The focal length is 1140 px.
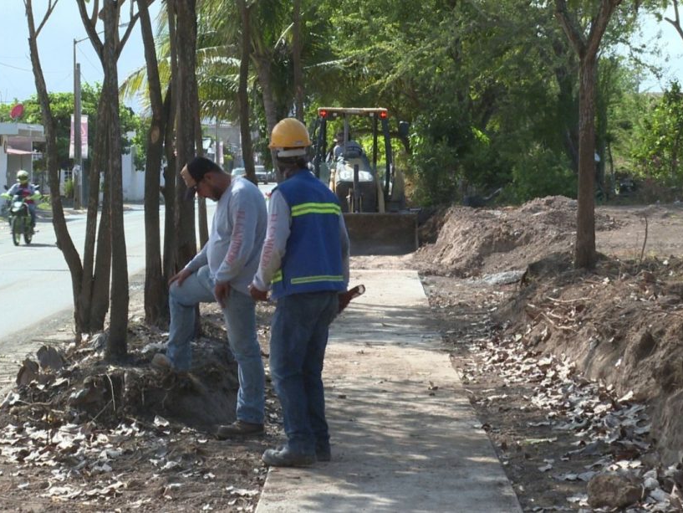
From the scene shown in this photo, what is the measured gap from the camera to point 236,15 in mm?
20861

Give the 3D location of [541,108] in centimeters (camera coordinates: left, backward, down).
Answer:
(-575, -3293, -426)

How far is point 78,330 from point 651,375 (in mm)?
5038

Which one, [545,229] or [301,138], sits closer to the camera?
[301,138]

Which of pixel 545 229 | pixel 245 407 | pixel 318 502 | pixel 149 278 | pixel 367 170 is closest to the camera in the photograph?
pixel 318 502

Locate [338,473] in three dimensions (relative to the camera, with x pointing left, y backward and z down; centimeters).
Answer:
(2, -670, 127)

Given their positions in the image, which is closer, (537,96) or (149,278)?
(149,278)

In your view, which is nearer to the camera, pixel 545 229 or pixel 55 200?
pixel 55 200

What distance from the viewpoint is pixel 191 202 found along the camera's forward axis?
9407mm

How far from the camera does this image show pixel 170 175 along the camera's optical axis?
10642 mm

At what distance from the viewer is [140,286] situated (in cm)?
1935

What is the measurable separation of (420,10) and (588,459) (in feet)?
78.6

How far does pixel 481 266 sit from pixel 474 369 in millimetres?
10160

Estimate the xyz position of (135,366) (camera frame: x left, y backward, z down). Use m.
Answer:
(1.45, -8.09, 0.77)

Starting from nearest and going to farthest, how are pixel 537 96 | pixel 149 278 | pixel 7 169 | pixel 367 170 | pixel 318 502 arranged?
1. pixel 318 502
2. pixel 149 278
3. pixel 367 170
4. pixel 537 96
5. pixel 7 169

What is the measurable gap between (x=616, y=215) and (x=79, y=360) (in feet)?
62.3

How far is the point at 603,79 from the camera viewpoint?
110 ft

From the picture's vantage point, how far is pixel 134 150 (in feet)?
247

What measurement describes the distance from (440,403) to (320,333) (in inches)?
88.1

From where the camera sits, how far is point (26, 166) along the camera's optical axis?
196 feet

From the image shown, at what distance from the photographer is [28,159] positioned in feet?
196

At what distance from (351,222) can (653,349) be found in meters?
15.3

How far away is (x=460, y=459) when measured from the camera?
23.0 feet
